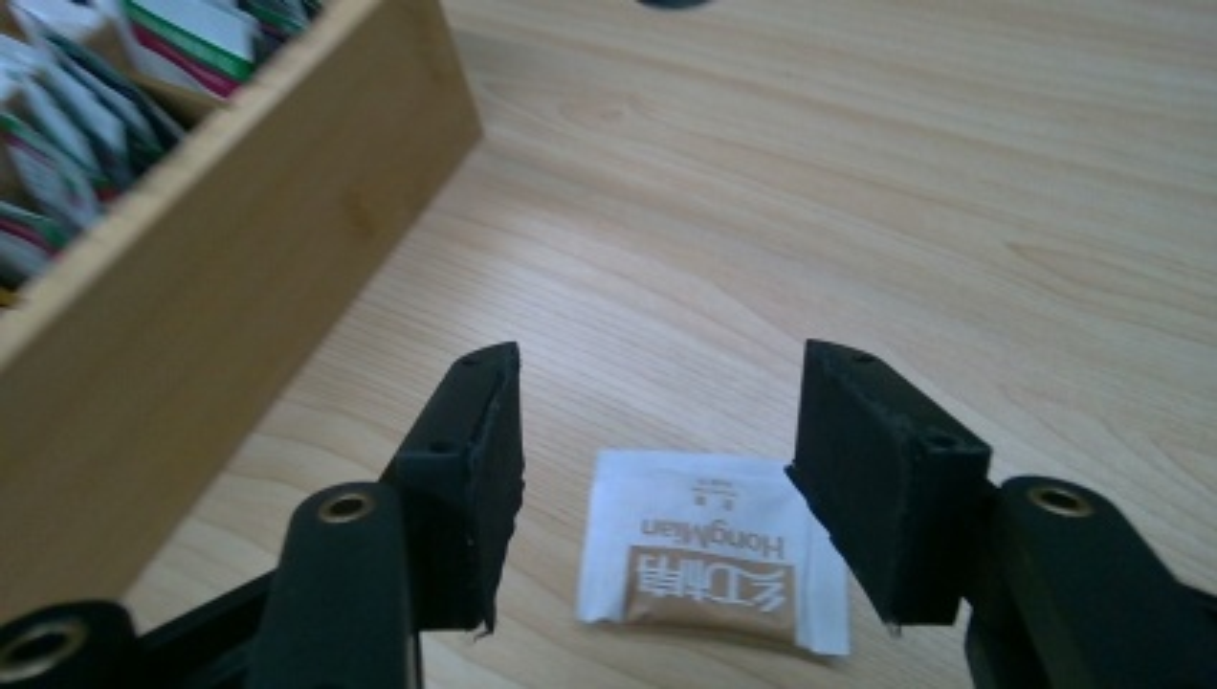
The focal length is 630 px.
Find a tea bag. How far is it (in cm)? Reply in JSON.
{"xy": [713, 558], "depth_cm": 17.0}
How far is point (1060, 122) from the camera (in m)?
0.238
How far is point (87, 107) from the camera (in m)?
0.154
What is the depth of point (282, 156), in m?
0.177
